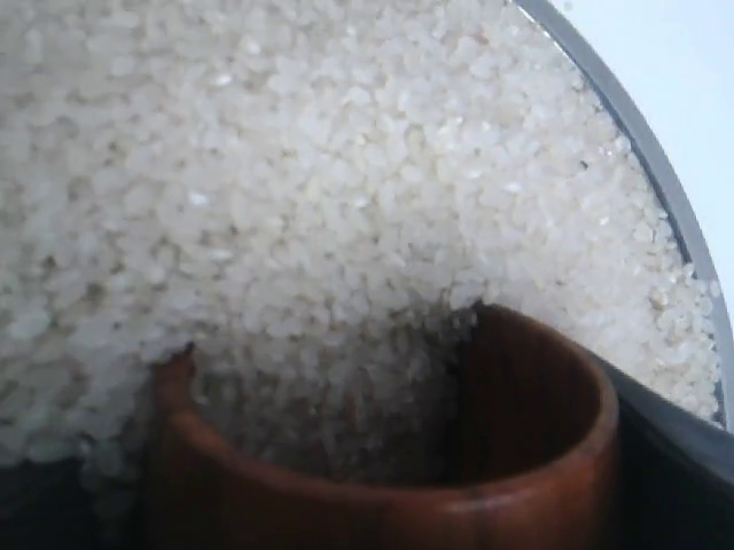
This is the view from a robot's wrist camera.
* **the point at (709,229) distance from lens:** 19 cm
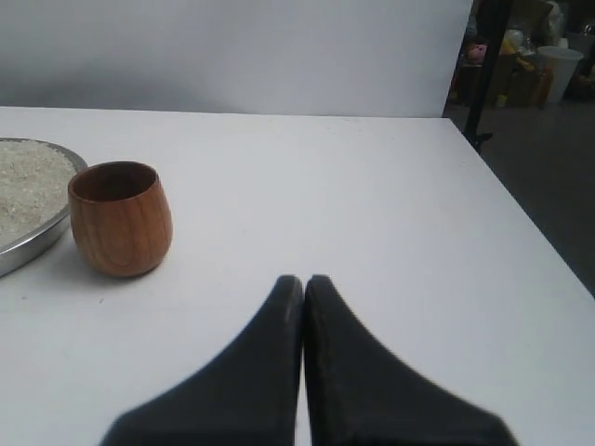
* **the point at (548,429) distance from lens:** 29 cm
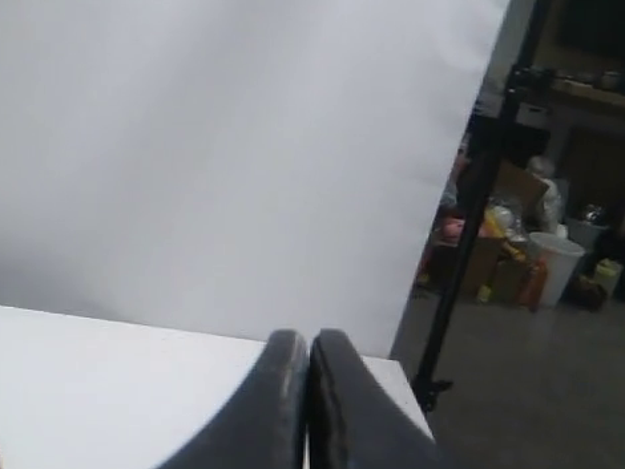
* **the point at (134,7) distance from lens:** 65 cm
